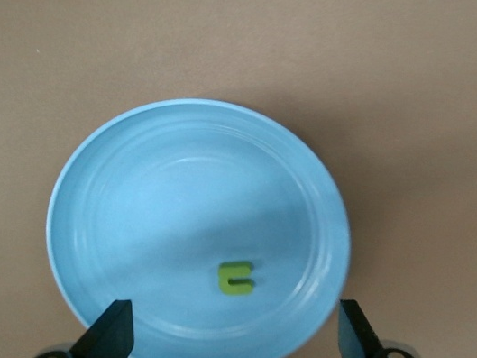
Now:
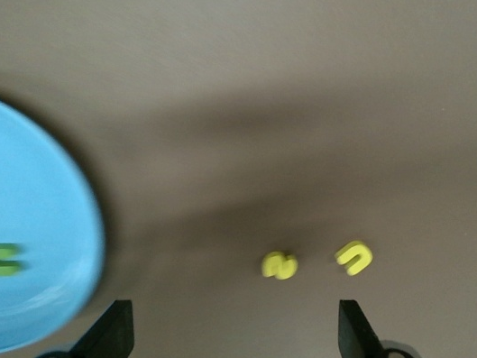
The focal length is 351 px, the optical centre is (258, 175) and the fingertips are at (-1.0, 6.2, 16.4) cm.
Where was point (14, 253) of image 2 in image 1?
[251, 270]
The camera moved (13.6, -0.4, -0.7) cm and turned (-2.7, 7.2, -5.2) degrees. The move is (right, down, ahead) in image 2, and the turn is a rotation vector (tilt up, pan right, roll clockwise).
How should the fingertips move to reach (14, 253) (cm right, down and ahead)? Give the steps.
In image 1: (251, 270)
Lens distortion: small
With the camera's turn undone = (251, 270) rotated by (2.7, -7.2, 5.2) degrees = (199, 250)
Parallax in x = 199 − 14 = 185 px
Pixels from centre = 199 − 258 = -59 px
Depth = (focal length × move right − pixels from centre × move ahead) / parallax = (351 × 13.6 − (-59) × (-0.7)) / 185 = (4773.6 − 41.3) / 185 = 4732.3 / 185 = 25.6 cm
Right of the camera ≈ -18.0 cm
Down from the camera ≈ 5.8 cm
Offset = (right, down, depth) − fingertips = (-18.0, 5.8, 25.6) − (-1.0, 6.2, 16.4) = (-17.0, -0.4, 9.2) cm
If I closed now, would that point be between the fingertips? no
